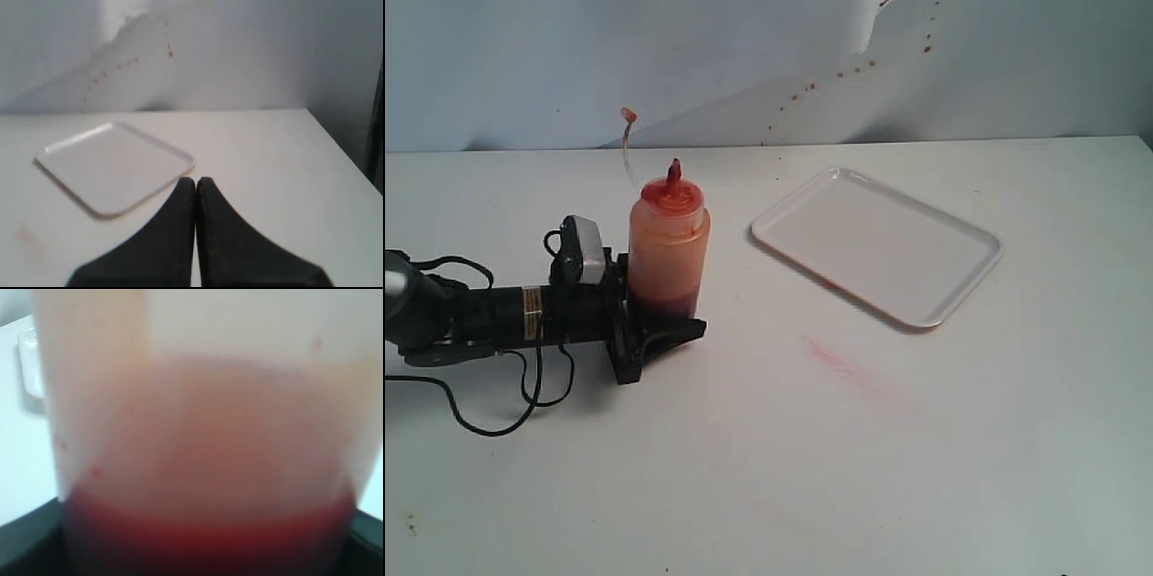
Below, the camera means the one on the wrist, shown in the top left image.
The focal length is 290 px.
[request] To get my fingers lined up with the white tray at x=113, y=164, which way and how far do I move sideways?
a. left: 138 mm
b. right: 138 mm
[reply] a.
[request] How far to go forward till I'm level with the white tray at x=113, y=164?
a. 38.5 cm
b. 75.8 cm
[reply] a.
